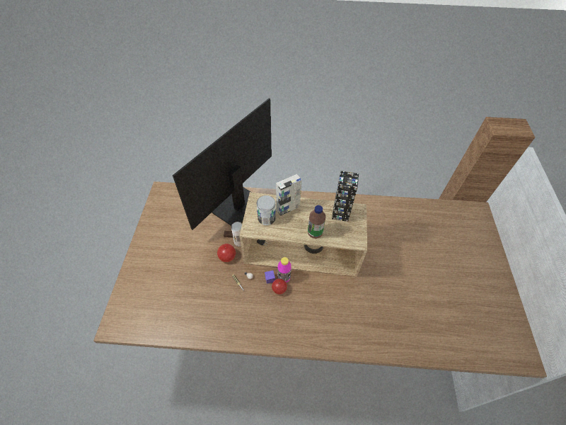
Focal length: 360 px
**Range to the can near (236, 232)? Reply in plain English.**
Depth: 1.57 metres.

**What distance separates the box near (288, 194) from the camera? Reply in plain English.**
Depth: 1.40 metres.

**The bottle near (284, 269): less than 2.6 metres from camera? Yes or no?**
yes

**Are the camera and the point at (350, 251) separated by more than 0.7 metres? Yes or no?**
yes

**Now determine: the point at (239, 185) or the point at (134, 347), which is farther from the camera? Reply in plain English.**
My answer is the point at (134, 347).

**Compare the depth of the point at (182, 192) and the point at (315, 188); which is closer to the camera? Reply in plain English.**
Should be the point at (182, 192).

**i need the depth for the monitor near (226, 170)
Reply in plain English.**
About 1.55 metres from the camera.

**Could you estimate how far the point at (332, 275) is from the camera? Reply in plain English.**
Close to 1.59 metres.

